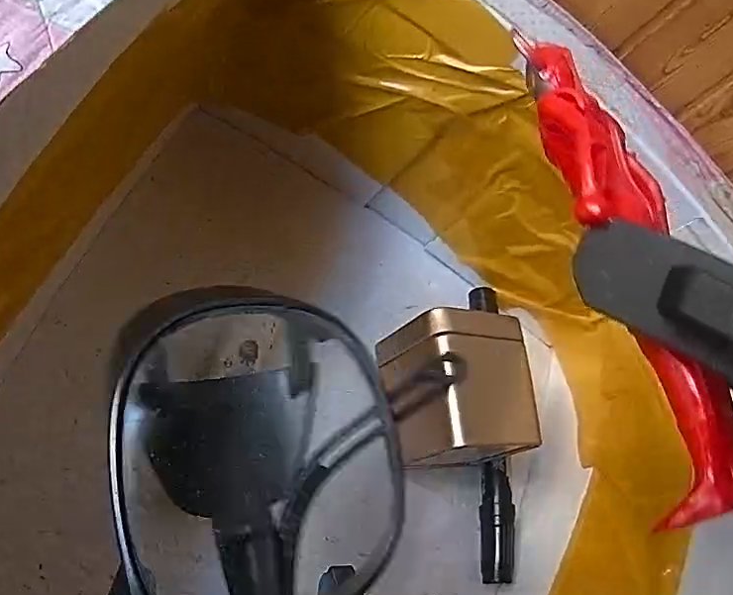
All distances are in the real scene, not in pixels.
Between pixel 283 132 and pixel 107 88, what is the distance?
127 millimetres

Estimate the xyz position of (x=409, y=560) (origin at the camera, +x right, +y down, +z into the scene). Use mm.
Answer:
(20, 102, 224)

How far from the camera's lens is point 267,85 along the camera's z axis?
24.0cm

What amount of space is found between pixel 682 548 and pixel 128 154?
23.4cm

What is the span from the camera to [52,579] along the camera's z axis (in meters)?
0.156

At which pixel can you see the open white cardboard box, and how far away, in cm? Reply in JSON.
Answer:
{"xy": [77, 49], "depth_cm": 10.6}

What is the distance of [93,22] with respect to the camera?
0.346 ft

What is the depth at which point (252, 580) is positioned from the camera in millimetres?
88

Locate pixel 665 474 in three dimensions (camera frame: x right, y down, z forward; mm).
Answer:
(118, 60, 207)

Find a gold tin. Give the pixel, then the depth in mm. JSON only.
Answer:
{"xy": [464, 386], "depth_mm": 213}

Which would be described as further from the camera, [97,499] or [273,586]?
[97,499]

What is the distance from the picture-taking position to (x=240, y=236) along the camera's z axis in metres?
0.243

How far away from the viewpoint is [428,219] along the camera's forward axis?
11.01 inches

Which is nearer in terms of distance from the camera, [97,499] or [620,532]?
[97,499]

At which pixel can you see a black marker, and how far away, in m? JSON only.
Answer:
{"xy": [495, 515], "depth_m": 0.243}

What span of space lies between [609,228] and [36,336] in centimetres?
17.5

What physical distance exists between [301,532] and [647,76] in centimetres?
58.6

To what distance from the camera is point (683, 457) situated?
0.668ft

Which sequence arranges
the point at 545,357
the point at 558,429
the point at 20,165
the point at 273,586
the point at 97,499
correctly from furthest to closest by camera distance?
the point at 545,357
the point at 558,429
the point at 97,499
the point at 20,165
the point at 273,586

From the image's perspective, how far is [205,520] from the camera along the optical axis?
0.090 metres
